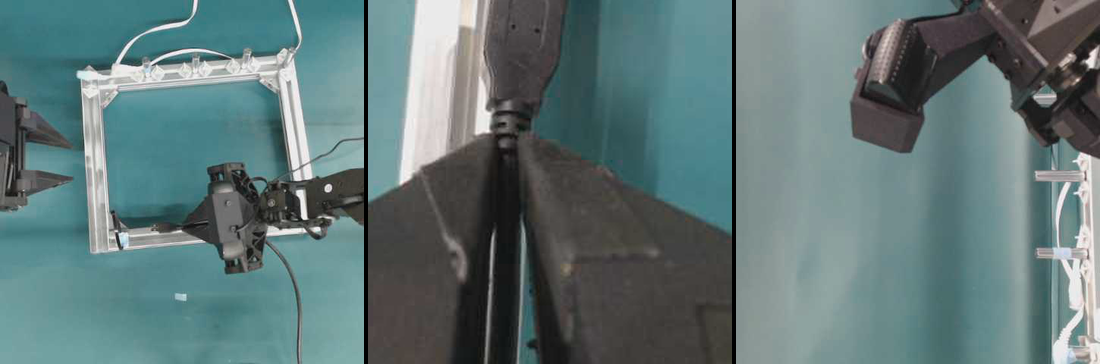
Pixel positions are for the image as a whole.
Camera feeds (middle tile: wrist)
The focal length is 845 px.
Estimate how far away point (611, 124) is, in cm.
22.4
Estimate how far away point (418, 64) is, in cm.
19.5
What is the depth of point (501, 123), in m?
0.160
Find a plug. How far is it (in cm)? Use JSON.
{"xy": [524, 42], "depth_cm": 16.3}
